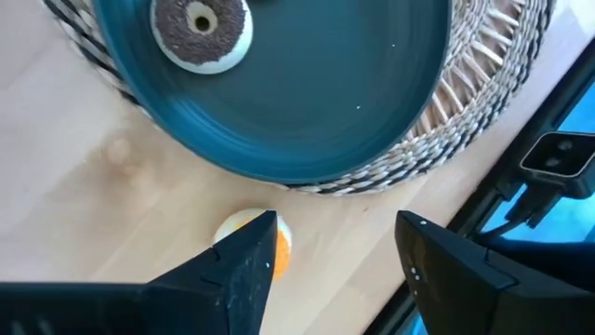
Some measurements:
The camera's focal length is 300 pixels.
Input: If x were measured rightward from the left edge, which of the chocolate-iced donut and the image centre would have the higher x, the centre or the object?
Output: the centre
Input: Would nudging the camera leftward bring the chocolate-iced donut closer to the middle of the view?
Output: yes
